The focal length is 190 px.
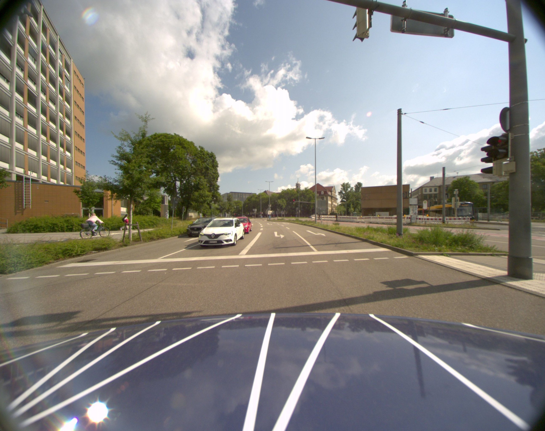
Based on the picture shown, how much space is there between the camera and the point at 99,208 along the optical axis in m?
24.6

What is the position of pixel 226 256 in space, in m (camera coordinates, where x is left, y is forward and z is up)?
(1.94, 7.96, -1.60)

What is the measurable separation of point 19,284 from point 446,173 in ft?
110

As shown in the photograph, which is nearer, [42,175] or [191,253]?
[191,253]

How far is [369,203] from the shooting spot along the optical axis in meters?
42.3

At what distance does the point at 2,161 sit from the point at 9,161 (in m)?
1.46

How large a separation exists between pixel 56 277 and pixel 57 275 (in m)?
0.16

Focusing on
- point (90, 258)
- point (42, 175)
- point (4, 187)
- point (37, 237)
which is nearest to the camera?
point (90, 258)

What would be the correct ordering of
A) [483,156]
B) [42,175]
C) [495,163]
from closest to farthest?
[495,163] < [483,156] < [42,175]

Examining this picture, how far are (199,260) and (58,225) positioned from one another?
19.1 m

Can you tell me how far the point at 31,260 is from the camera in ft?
20.0

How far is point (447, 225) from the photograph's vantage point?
66.6 feet

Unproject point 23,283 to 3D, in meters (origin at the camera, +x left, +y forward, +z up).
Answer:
(6.88, 5.26, -1.80)

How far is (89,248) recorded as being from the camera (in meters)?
8.04

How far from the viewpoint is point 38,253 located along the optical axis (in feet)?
20.8

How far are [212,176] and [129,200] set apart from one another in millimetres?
30238

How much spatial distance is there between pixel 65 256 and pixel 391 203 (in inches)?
1838

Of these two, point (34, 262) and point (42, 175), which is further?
point (42, 175)

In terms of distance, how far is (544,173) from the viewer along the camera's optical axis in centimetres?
5246

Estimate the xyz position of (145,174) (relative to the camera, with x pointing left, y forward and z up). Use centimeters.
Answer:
(707, 1057, 238)

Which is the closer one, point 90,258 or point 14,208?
point 90,258

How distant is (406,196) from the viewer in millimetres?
39119

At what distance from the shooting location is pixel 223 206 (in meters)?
33.5
